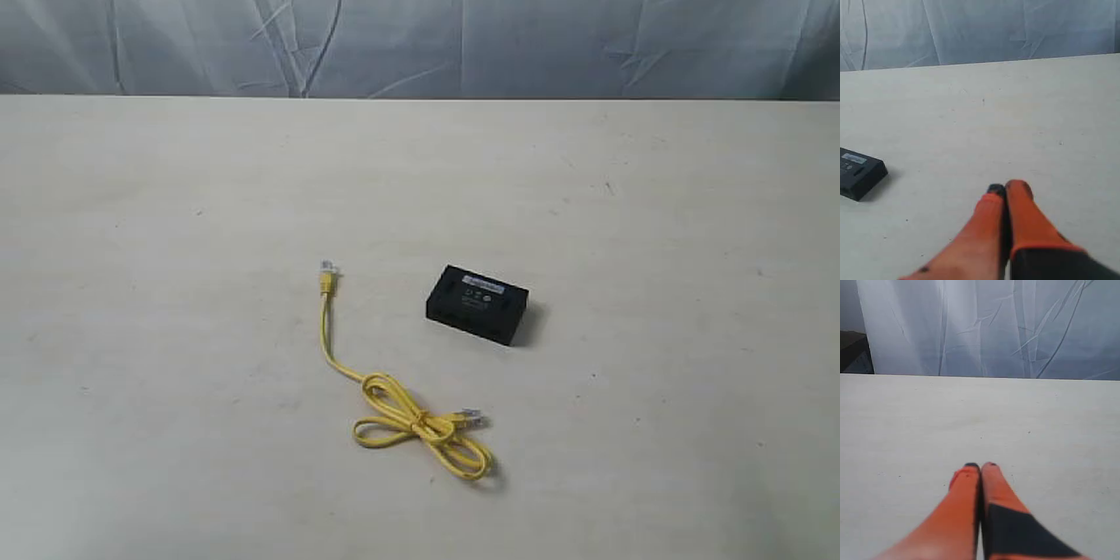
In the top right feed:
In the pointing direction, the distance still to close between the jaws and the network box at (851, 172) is 22 cm.
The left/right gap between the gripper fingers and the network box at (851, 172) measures 19 cm to the left.
